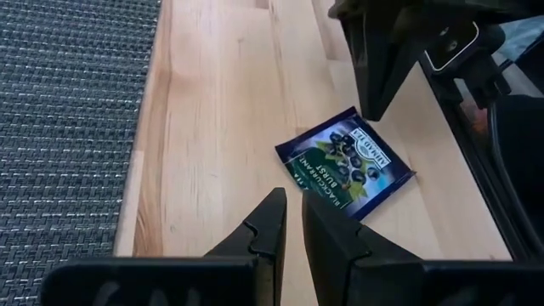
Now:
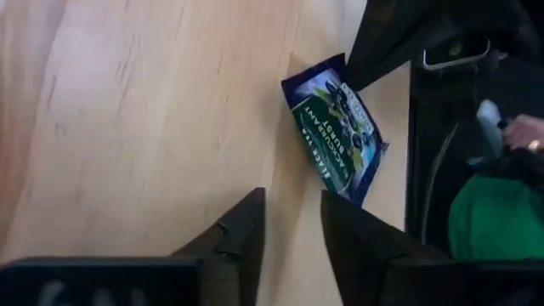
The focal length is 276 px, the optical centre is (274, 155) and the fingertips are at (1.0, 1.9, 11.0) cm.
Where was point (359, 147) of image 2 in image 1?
[361, 180]
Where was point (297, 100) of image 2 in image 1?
[292, 155]
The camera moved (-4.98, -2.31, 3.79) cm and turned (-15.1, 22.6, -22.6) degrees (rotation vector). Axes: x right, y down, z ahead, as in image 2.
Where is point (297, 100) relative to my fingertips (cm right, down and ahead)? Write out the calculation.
Same point in image 1: (292, 155)
Lens distortion: small
With the camera's turn undone = (292, 155) rotated by (15.1, -22.6, 22.6) degrees = (195, 64)
Shift in x = 195 − 297 = -102 px
Pixels from centre = 195 − 274 = -79 px
Depth = (focal length × move right − pixels from centre × move ahead) ÷ shift = (276 × (-4.98) − (-79) × 3.79) ÷ (-102) = (-1374.48 − (-299.41)) ÷ (-102) = -1075.07 ÷ (-102) = 10.5 cm
Right of the camera = (x − centre x) × depth ÷ focal length = (297 − 274) × 10.5 ÷ 276 = 0.9 cm
Down from the camera = (y − centre y) × depth ÷ focal length = (100 − 155) × 10.5 ÷ 276 = -2.1 cm
Offset = (right, down, depth) − fingertips = (0.9, -2.1, 10.5) − (1.0, 1.9, 11.0) = (-0.1, -4.0, -0.5) cm
Would the fingertips close on that exact spot? no
